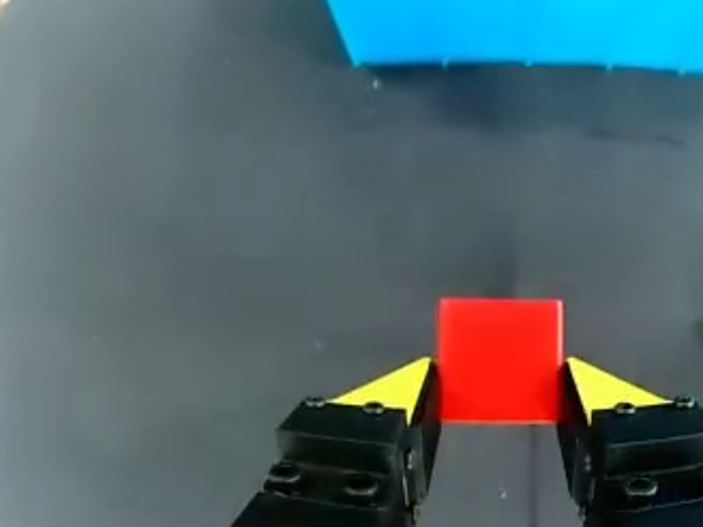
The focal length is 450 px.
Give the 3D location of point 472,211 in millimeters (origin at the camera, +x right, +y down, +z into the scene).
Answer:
(43, -18, 155)

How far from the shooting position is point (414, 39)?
15.5cm

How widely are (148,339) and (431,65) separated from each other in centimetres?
16.5

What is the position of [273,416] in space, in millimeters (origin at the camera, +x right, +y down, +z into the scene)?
(-32, 56, 161)

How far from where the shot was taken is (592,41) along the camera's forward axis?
13.6 cm

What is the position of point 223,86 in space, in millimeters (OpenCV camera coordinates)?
(-63, -76, 192)

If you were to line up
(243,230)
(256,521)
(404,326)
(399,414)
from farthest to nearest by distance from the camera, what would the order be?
(243,230) > (404,326) > (399,414) > (256,521)

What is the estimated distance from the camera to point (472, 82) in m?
0.164

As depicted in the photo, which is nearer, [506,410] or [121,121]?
[506,410]

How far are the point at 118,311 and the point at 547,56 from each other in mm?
212

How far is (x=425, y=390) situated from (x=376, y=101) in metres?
0.116

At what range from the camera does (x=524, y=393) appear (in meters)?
0.104

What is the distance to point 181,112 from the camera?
0.195 meters

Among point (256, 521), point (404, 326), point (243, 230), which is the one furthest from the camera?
point (243, 230)

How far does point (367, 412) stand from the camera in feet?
0.303

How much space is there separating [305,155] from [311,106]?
22 mm

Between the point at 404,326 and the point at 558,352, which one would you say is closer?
the point at 558,352

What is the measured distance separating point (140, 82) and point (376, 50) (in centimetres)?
13.1

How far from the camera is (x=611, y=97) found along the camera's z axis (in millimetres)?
148

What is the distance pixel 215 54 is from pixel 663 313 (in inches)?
8.81

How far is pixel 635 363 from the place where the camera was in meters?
0.132

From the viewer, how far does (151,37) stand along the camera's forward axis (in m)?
0.213

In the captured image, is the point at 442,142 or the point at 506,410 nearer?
the point at 506,410
